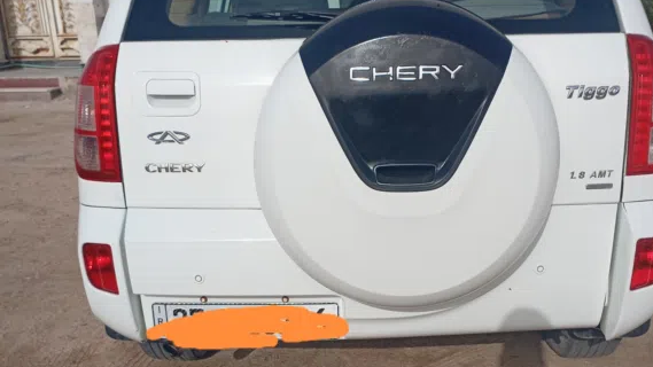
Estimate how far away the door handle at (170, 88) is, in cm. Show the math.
Endpoints: (145, 88), (196, 88)
Physical span ~ 13.3 cm
Apparent span = 196 - 145 = 51 px
Focal length ~ 730 px
Depth = focal length * physical span / apparent span = 730 * 13.3 / 51 = 190.4 cm
